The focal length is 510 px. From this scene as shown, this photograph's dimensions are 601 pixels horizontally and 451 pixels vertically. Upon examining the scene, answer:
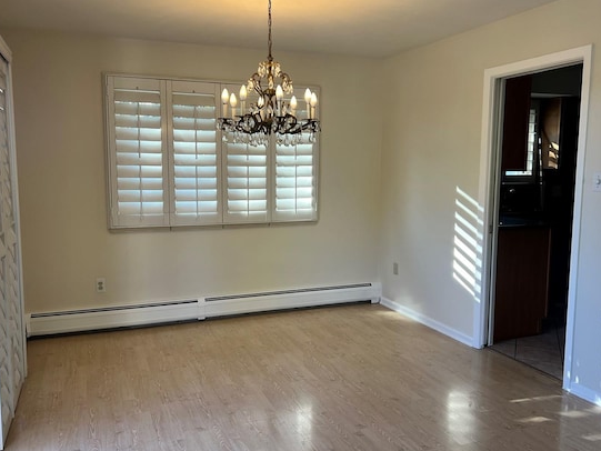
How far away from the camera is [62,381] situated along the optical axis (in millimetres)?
3361

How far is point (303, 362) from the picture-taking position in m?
3.74

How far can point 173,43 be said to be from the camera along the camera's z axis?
14.3 feet

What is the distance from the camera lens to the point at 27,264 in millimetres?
4119

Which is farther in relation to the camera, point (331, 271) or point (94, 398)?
point (331, 271)

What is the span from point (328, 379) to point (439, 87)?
8.49ft

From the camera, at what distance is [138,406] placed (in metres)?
3.03

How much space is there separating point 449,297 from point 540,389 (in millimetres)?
1166

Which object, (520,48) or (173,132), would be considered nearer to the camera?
(520,48)

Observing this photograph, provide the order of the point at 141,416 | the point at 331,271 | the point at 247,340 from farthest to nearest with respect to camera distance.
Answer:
the point at 331,271 > the point at 247,340 > the point at 141,416

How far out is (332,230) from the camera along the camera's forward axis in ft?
16.8

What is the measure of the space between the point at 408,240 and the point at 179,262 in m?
2.15

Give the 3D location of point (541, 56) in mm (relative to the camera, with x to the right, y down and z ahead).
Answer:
(1595, -1121, 3394)

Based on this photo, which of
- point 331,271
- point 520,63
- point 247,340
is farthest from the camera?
point 331,271

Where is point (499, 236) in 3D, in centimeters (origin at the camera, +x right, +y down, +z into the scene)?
(157, 8, 405)

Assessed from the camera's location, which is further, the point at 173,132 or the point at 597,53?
the point at 173,132

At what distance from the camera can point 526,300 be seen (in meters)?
4.27

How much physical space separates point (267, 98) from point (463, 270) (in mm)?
2274

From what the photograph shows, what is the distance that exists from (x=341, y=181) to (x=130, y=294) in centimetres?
227

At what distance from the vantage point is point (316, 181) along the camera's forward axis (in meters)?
4.97

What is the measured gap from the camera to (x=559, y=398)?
318 centimetres

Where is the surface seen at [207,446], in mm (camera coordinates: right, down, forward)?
(-482, 1140, 2613)

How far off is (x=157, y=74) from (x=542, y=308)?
3847 mm
